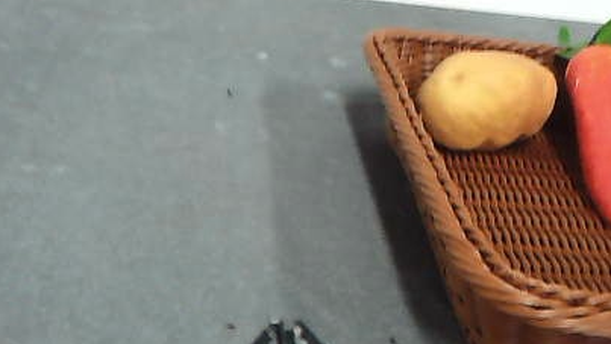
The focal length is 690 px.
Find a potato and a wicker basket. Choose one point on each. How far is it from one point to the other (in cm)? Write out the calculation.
Potato: at (485, 99), depth ≈ 41.7 cm
Wicker basket: at (564, 296), depth ≈ 24.6 cm
Difference in the image plane ≈ 9.9 cm
Depth difference = 41.7 - 24.6 = 17.1 cm
Distance = √(difference in the image plane² + depth difference²) = √(9.9² + 17.1²) = 19.8 cm
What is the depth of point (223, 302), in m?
0.318
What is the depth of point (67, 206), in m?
0.362
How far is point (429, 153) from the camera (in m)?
0.329
